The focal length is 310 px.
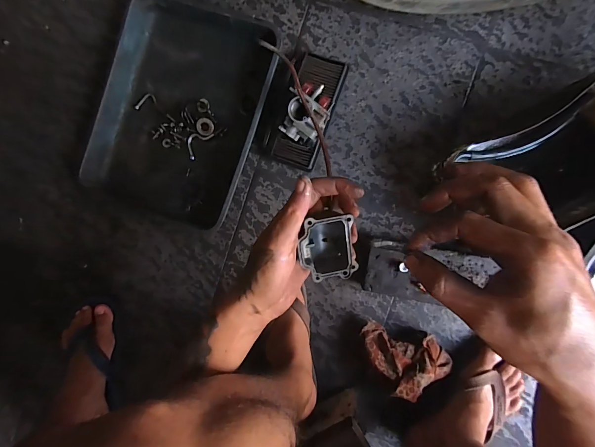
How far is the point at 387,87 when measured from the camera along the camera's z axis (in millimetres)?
522

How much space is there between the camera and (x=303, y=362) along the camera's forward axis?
1.445 ft

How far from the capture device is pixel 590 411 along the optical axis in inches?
6.72

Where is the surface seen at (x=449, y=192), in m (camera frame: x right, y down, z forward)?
(0.105, -0.022, 0.217)

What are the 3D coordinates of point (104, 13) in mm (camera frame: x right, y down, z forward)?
(-362, -392, 586)

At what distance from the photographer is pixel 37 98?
0.588m

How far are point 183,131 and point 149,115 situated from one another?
0.072 metres

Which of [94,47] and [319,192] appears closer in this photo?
[319,192]

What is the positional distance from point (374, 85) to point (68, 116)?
557 millimetres

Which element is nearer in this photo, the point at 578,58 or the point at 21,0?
the point at 578,58

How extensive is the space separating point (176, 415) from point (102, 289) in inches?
20.56

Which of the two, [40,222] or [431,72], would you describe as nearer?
[431,72]

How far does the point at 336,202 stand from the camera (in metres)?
0.308

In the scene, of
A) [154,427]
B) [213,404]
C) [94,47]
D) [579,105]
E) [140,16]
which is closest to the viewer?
[154,427]

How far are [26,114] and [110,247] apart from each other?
0.302 metres

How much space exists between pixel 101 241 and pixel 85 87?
10.95 inches

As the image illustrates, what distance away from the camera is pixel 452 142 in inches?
20.06

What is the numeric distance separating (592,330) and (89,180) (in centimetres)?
65.5

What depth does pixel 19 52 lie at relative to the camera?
1.921 ft

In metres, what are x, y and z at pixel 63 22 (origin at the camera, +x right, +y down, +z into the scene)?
(-0.436, -0.375, 0.585)

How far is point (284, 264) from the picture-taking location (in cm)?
25.3

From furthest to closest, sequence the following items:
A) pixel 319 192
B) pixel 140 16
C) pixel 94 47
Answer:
pixel 94 47 → pixel 140 16 → pixel 319 192

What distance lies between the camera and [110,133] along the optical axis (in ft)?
1.811
